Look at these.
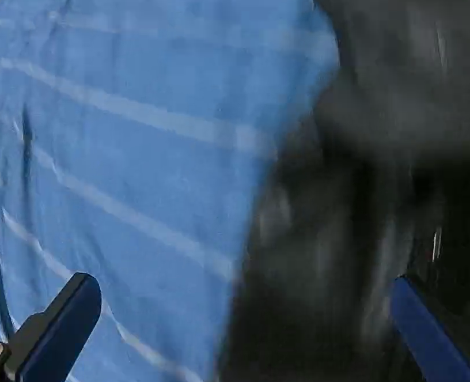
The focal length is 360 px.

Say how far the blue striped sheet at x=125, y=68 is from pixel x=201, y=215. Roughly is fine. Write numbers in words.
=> Sixteen centimetres
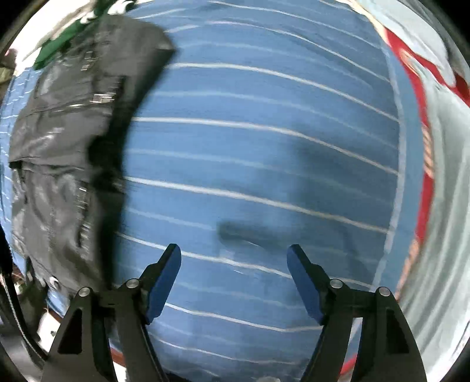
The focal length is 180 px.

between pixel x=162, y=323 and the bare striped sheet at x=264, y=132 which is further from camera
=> Pixel x=162, y=323
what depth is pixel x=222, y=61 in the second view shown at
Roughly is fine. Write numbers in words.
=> Seventeen centimetres
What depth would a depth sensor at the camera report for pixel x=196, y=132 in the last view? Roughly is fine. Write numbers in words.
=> Eighteen centimetres
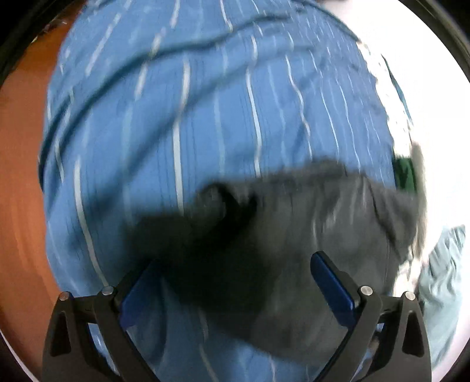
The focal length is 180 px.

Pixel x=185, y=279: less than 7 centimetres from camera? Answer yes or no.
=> No
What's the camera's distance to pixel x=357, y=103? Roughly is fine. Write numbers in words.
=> Twenty-nine centimetres
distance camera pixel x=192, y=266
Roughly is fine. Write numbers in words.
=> Twelve centimetres
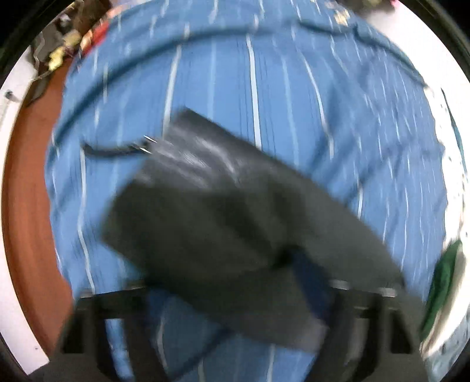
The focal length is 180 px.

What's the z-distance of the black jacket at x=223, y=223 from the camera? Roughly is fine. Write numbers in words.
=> Twelve centimetres
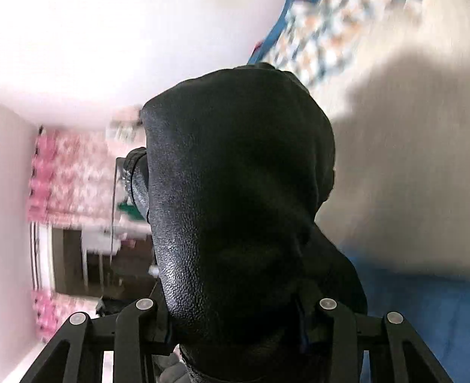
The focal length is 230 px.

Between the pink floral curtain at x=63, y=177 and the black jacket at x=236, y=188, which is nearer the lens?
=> The black jacket
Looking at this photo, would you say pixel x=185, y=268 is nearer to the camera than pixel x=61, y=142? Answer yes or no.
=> Yes
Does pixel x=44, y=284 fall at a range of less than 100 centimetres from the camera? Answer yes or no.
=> No
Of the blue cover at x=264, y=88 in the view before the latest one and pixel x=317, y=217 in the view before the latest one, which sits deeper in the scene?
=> The blue cover at x=264, y=88 in the view before the latest one
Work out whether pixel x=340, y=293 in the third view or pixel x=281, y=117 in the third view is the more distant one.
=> Pixel x=281, y=117 in the third view
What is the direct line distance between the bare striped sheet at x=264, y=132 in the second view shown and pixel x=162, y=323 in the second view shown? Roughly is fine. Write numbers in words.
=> Twenty-seven centimetres
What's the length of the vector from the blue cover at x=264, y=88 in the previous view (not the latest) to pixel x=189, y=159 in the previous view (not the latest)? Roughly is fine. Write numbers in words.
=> Eleven centimetres
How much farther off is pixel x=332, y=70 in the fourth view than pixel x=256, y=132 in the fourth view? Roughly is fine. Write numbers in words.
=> Three centimetres
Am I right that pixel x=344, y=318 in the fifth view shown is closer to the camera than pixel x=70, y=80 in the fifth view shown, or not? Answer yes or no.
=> Yes
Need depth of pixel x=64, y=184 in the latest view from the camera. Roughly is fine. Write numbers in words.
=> Two hundred ten centimetres
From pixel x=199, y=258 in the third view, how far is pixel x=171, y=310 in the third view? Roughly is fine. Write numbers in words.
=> Five centimetres
